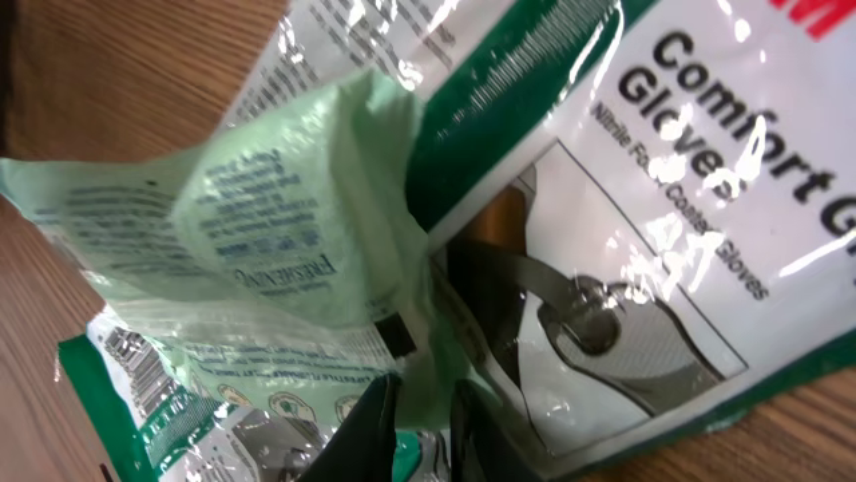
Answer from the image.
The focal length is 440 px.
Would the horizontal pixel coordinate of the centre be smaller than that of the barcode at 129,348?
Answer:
No
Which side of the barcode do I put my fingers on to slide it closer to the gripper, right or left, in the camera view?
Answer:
Left
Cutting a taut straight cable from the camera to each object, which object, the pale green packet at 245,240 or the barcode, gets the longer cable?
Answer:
The barcode
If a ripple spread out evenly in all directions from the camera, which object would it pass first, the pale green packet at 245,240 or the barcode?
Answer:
The pale green packet
